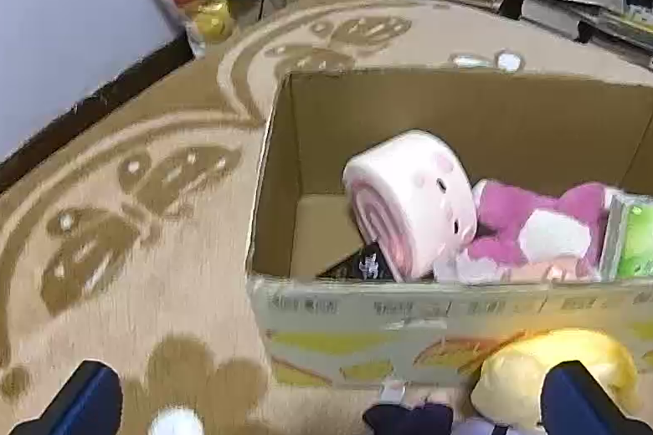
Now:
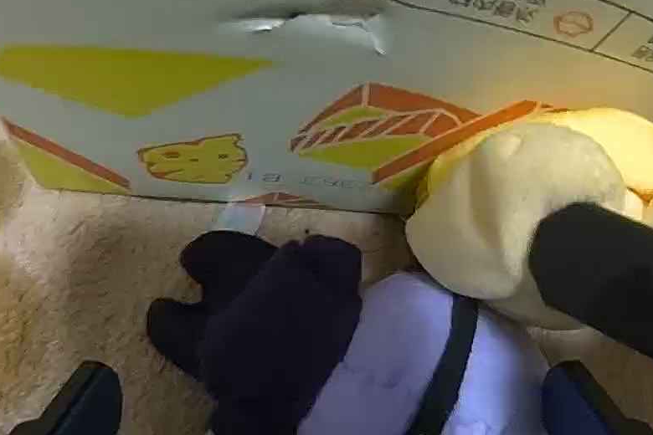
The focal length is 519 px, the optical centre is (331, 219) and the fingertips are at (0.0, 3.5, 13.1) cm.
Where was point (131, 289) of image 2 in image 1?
[335, 433]
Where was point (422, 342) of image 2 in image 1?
out of view
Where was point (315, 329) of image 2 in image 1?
out of view
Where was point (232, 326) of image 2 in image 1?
out of view
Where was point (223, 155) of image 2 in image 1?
[381, 368]
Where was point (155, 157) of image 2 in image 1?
[347, 371]
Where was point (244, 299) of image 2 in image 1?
[394, 434]
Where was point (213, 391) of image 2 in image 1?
out of view
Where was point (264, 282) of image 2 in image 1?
[404, 426]
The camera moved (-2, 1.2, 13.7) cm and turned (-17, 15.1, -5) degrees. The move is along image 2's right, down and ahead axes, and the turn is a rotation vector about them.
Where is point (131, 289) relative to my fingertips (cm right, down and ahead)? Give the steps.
Match in image 1: (335, 433)
Lens distortion: too large to triangulate
Depth ≈ 13.5 cm
Right of the camera ≈ -5.5 cm
Down from the camera ≈ 1.9 cm
From the fingertips = (right, down, depth) − fingertips = (-5.5, 1.9, 13.5) − (0.0, 3.5, 13.1) = (-5.5, -1.6, 0.4) cm
If I closed now, would that point be between the fingertips? no
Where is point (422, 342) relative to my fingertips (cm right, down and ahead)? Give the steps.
Match in image 1: out of view, so can't triangulate
Depth ≈ 10.6 cm
Right of the camera = (x − centre x) × depth / focal length = (422 − 331) × 10.6 / 519 = 1.9 cm
Down from the camera = (y − centre y) × depth / focal length = (342 − 219) × 10.6 / 519 = 2.5 cm
From the fingertips = (right, down, depth) − fingertips = (1.9, 2.5, 10.6) − (0.0, 3.5, 13.1) = (1.9, -1.0, -2.5) cm
If I closed now, would that point be between the fingertips? maybe
